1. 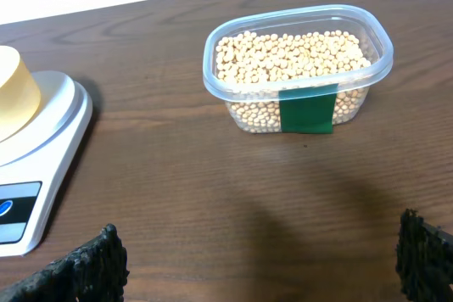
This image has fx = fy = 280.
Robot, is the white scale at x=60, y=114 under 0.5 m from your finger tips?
Yes
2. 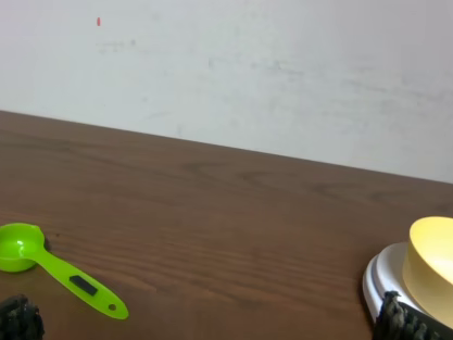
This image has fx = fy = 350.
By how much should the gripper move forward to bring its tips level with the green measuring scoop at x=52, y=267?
About 0.171 m
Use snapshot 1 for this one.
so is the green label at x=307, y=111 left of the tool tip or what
No
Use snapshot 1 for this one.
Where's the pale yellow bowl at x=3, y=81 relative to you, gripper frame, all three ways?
0.225 m to the left, 0.027 m up, 0.174 m forward
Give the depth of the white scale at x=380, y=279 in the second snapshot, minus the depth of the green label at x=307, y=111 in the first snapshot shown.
0.084 m
